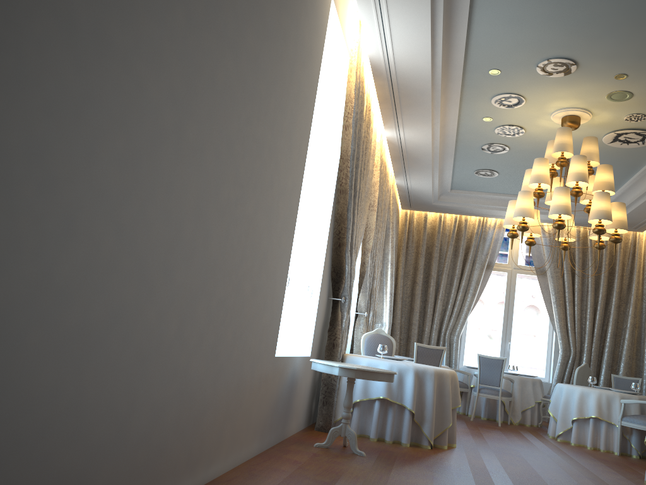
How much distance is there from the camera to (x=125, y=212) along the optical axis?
224 cm

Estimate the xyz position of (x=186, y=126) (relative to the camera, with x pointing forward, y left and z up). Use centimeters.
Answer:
(267, 65, 55)

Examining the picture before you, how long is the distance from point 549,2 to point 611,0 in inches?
20.7

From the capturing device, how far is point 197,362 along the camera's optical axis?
3093 mm

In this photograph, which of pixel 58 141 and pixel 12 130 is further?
pixel 58 141

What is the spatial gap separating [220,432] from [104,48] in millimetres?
2458

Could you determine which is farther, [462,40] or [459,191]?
[459,191]

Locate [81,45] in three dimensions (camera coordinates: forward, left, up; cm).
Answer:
(188, 81, 66)

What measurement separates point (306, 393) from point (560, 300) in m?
7.45

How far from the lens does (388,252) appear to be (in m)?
10.8

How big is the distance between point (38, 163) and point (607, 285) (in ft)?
39.5

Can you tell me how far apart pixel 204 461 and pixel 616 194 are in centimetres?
926

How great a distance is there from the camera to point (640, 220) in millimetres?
10707

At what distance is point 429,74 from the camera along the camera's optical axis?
20.8 ft

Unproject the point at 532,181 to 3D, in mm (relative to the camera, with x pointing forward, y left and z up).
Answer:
(6993, -2614, 761)

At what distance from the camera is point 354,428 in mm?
5964

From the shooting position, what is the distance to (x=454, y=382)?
6.37m

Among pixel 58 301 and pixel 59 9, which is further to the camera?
pixel 58 301

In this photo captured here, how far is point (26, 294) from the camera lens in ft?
5.77

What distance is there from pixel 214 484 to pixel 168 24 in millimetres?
2625

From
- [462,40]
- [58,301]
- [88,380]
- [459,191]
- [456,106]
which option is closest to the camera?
[58,301]

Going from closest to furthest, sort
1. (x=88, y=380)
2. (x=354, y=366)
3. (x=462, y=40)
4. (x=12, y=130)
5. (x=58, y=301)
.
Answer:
(x=12, y=130) → (x=58, y=301) → (x=88, y=380) → (x=354, y=366) → (x=462, y=40)

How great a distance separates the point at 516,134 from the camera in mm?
8190
